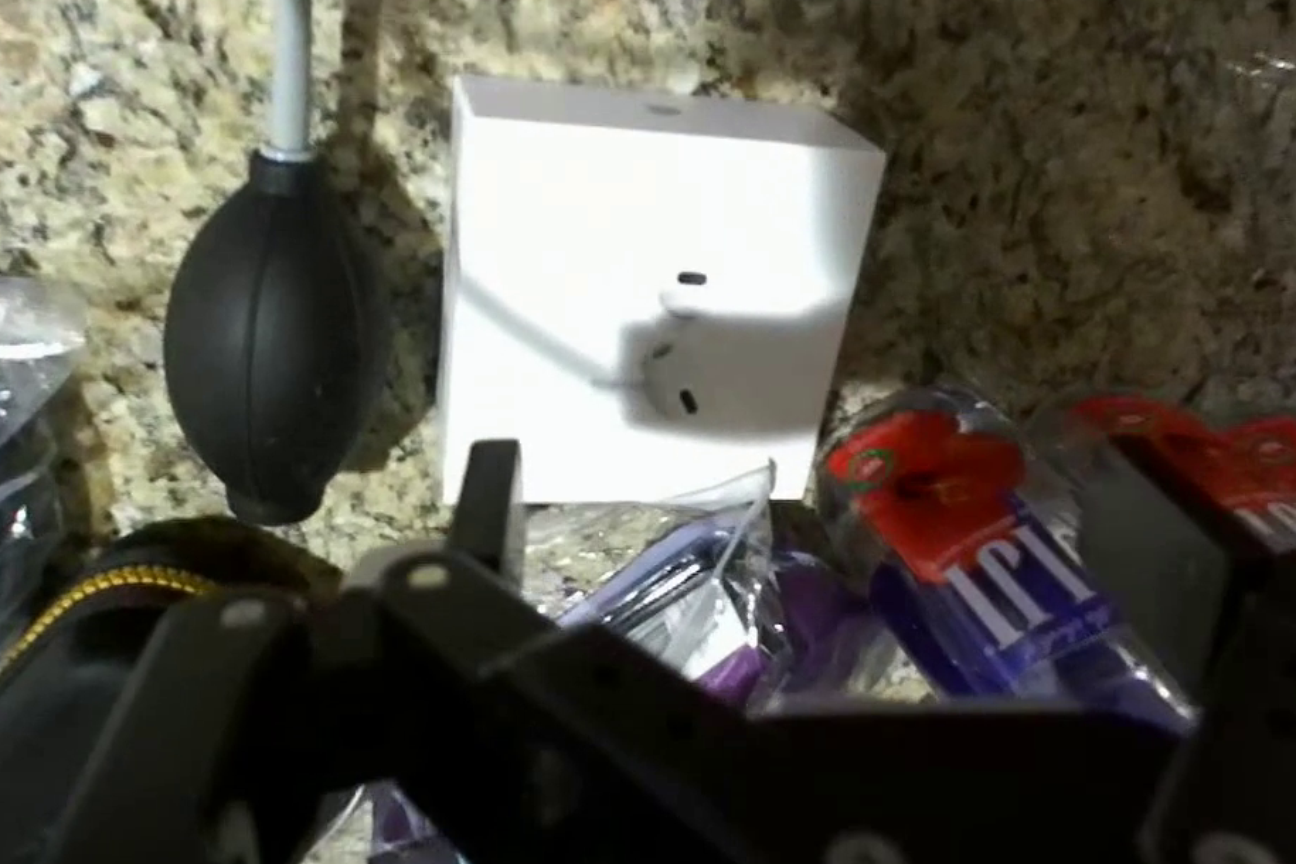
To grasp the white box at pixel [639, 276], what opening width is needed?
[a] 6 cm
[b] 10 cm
b
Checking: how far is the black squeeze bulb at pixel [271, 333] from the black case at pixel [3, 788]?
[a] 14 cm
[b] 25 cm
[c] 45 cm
a
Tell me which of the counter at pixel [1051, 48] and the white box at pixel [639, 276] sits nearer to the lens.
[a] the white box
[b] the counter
a
